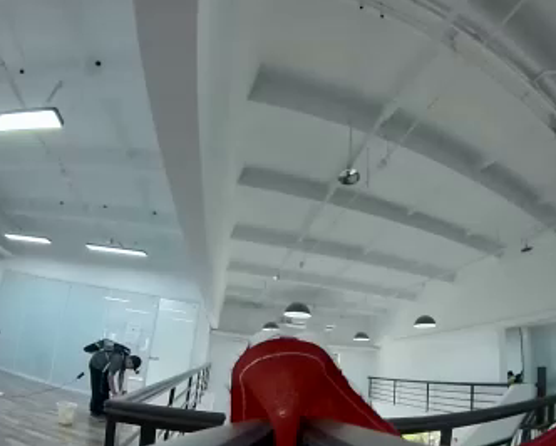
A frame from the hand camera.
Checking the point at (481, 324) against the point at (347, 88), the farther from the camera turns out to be the point at (481, 324).
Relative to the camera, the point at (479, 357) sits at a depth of 4.22 m.
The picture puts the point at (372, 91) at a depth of 2.43 m.
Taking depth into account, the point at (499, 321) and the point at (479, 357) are 0.99 m apart.
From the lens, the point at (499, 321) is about 4.05 m away.
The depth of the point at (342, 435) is 0.07 m.
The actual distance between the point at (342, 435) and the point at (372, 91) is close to 2.90 m.
